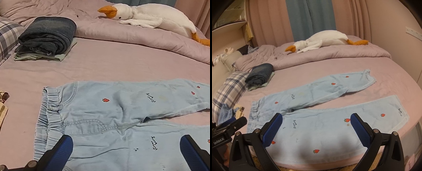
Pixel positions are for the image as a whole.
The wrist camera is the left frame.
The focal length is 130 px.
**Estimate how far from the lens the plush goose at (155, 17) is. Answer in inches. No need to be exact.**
29 in

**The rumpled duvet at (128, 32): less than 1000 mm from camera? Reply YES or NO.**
YES

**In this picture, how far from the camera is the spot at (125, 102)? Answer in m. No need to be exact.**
0.29 m

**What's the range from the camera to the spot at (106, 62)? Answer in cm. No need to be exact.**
48 cm

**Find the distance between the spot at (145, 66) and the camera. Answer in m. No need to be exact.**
0.50 m

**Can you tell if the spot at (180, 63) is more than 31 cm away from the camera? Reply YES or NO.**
YES

